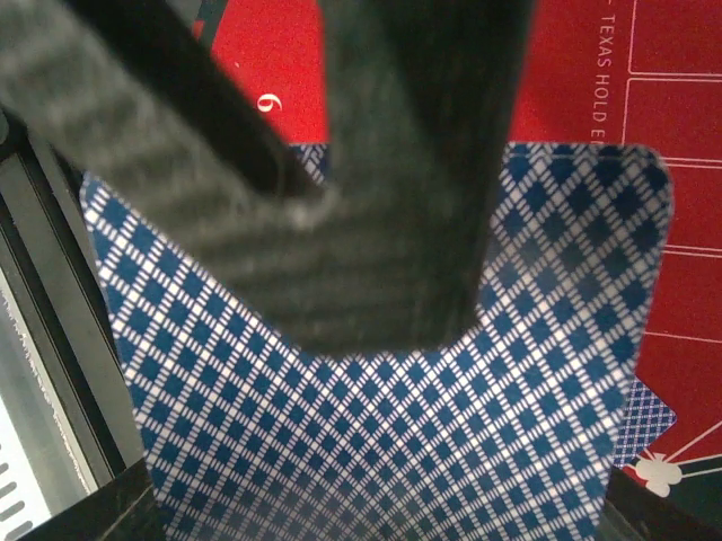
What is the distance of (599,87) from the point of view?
19.3 cm

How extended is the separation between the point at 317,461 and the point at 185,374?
0.022 metres

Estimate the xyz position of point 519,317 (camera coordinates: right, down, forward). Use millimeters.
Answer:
(19, 5, 50)

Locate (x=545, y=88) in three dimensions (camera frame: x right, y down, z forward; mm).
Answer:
(85, -83, 198)

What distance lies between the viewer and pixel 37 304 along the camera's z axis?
24.1cm

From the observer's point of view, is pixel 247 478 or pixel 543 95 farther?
pixel 543 95

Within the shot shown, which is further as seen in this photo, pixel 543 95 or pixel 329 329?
pixel 543 95

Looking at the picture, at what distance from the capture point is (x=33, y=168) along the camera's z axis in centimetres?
25.2

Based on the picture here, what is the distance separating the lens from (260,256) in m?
0.035

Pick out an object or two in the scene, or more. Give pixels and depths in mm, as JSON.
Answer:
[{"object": "single blue-backed card", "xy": [372, 451], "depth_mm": 60}]

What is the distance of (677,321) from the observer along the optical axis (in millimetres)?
180

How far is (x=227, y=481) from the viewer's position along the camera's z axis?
6.2 centimetres

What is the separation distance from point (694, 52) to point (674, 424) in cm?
15.7

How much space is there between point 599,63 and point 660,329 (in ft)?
0.389

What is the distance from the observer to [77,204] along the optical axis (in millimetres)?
244

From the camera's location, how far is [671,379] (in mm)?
179

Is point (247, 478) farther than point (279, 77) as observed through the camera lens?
No
